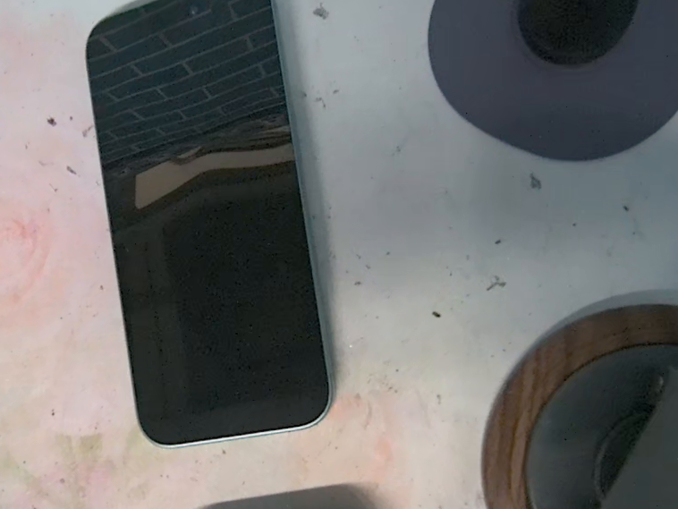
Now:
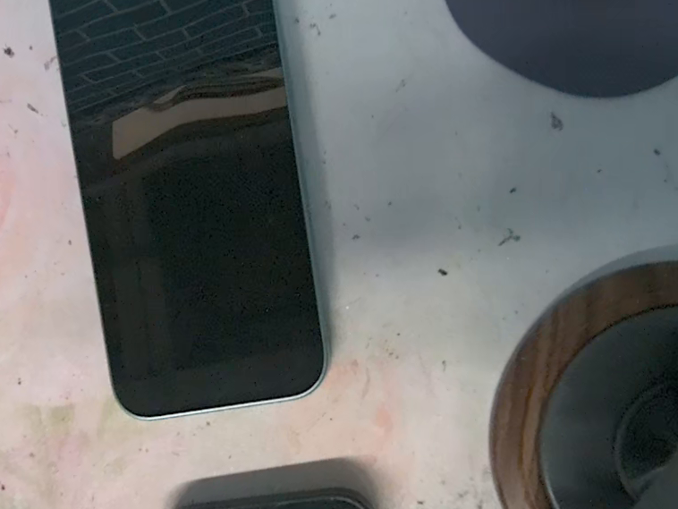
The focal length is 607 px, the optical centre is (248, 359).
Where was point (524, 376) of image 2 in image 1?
[511, 408]
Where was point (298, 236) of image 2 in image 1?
[305, 282]
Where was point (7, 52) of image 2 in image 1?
[50, 121]
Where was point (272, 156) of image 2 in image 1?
[282, 204]
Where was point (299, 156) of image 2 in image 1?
[306, 211]
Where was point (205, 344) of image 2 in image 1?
[221, 379]
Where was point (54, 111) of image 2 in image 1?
[89, 172]
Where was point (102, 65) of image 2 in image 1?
[133, 133]
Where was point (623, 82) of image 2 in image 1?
[594, 148]
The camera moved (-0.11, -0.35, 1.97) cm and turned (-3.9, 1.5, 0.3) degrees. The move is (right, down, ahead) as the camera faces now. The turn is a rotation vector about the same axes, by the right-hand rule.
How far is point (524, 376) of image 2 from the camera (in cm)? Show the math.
In image 1: (511, 408)
Lens distortion: small
Without the rotation = (511, 408) rotated by (3.9, -1.5, -0.3) degrees = (492, 365)
Shift in x = 492 - 524 = -32 px
Pixels from centre = 492 - 248 = 244 px
Depth = (focal length * move right - pixels from centre * move ahead) / shift = (607 * (-0.11) - 244 * 1.97) / (-32) = (-66.77 - 480.68) / (-32) = -547.45 / (-32) = 17.1 cm
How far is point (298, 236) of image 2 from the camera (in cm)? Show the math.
In image 1: (305, 282)
Lens distortion: small, but non-square pixels can throw off triangulation
Depth by eye ~ 18.0 cm
